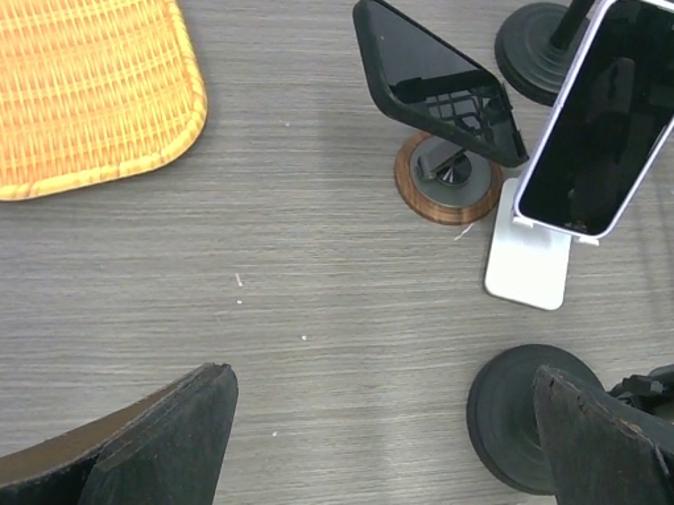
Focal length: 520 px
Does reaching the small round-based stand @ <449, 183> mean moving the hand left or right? For the small round-based stand @ <449, 183>, it's right.
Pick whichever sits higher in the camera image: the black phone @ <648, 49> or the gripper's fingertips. In the camera image, the black phone @ <648, 49> appears higher than the gripper's fingertips.
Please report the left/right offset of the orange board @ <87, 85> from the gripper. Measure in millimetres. 242 millimetres left, approximately.
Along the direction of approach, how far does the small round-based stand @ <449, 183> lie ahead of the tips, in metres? Roughly 0.274 metres ahead of the tips.
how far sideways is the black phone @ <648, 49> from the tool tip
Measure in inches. Estimate: 6.1 inches right.
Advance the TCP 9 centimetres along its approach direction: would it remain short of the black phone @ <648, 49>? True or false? True
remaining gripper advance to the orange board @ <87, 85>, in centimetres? That'd be 32.6 centimetres.
